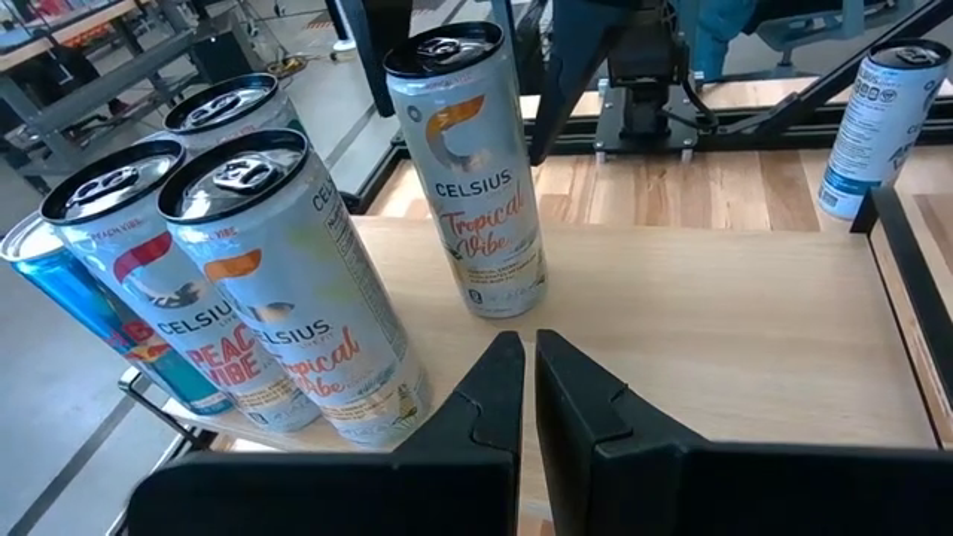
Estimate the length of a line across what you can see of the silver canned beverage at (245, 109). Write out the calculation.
Physical size: about 5.7 cm
Opposite edges: (164, 125), (291, 101)
Size in pixels = sqrt((291 - 164)^2 + (125 - 101)^2) = 129 px
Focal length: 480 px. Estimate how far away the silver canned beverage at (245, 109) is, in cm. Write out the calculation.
Distance from the camera = focal length * physical size / size in pixels = 480 * 5.7 / 129 = 21.2 cm
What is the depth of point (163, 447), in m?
1.518
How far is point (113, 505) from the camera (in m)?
1.404
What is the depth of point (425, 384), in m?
0.256
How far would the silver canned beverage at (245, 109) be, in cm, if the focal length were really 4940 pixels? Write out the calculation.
Distance from the camera = focal length * physical size / size in pixels = 4940 * 5.7 / 129 = 218.3 cm
